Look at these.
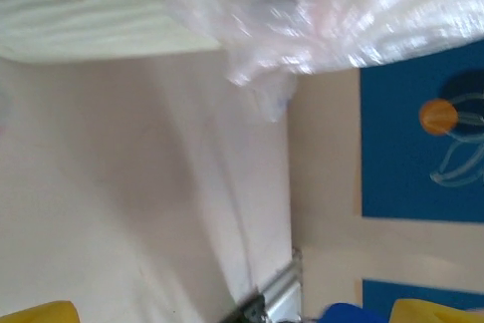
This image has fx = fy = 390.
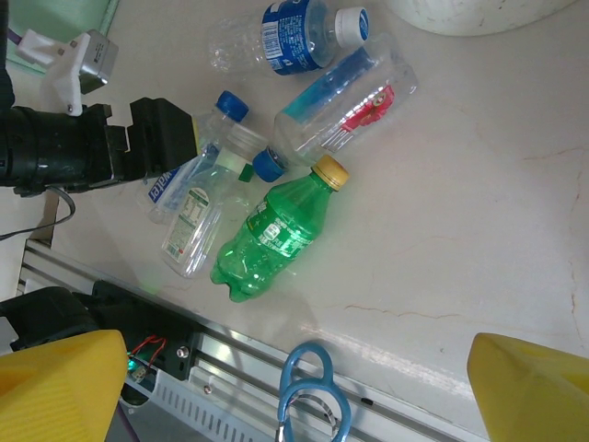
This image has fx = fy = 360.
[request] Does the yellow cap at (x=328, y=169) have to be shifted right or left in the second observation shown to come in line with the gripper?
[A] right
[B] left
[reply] [B] left
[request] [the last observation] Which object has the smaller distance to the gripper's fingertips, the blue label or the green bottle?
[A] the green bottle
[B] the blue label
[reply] [A] the green bottle
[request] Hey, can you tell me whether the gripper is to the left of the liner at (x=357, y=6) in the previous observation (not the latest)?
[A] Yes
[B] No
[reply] [A] Yes
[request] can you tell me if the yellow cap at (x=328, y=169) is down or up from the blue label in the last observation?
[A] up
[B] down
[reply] [B] down
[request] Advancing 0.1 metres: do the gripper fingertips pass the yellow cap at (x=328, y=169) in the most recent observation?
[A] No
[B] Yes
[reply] [A] No
